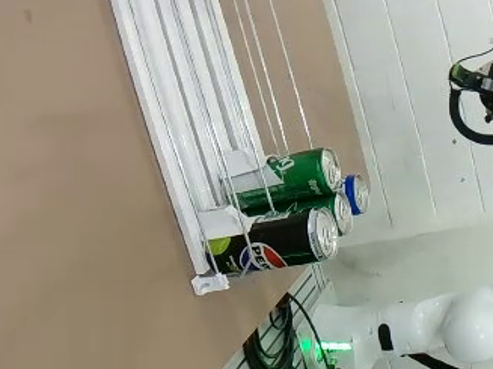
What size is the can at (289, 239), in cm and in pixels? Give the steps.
Physical size: about 13.6 cm
Endpoints: (210, 253), (336, 231)
Size in pixels = sqrt((336 - 210)^2 + (253 - 231)^2) = 128 px
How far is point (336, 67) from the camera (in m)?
1.092
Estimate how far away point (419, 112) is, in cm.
196.4
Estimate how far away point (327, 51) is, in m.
1.046
